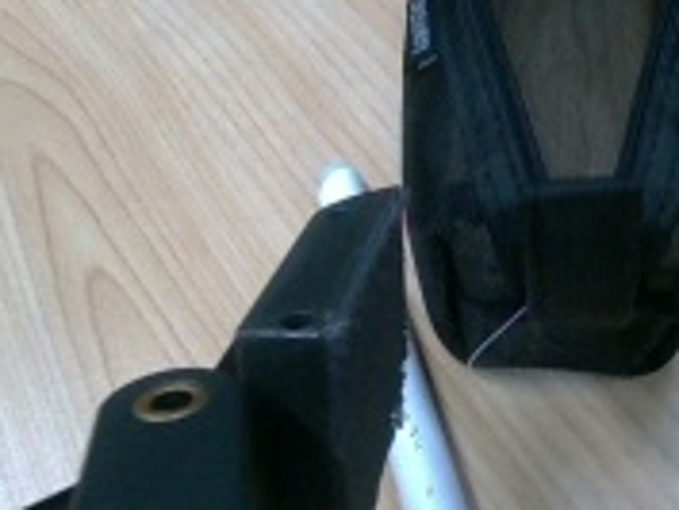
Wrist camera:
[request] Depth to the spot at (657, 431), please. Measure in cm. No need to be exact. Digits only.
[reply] 18
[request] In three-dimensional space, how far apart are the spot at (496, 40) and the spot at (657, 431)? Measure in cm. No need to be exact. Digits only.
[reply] 9
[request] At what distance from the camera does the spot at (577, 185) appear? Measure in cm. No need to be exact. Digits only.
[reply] 12
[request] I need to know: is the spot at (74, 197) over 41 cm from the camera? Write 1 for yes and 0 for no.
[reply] 0
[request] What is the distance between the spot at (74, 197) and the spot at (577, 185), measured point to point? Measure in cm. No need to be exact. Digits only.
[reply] 17
